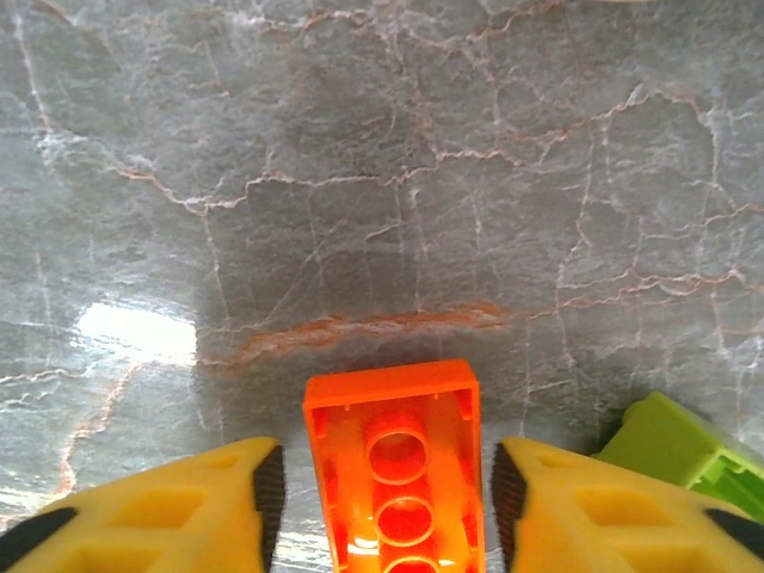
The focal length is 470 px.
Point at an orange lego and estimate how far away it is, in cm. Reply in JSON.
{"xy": [394, 432], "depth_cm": 8.1}
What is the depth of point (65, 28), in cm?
7.4
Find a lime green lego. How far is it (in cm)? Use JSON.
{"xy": [664, 442], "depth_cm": 9.0}
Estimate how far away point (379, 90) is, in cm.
8.1
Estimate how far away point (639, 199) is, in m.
0.090
